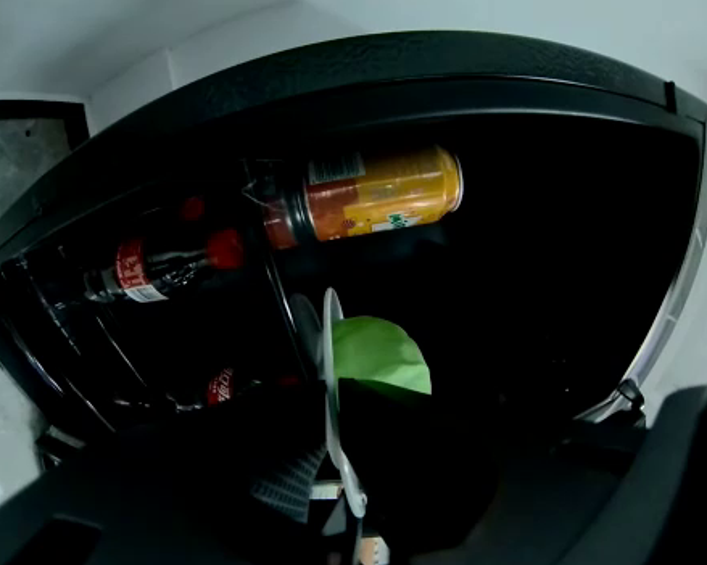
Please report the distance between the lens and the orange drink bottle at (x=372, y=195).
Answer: 152 mm.
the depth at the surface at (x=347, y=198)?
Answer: 150 mm.
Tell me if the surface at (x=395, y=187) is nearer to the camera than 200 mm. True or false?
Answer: True.
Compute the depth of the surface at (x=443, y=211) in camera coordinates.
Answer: 170 mm.
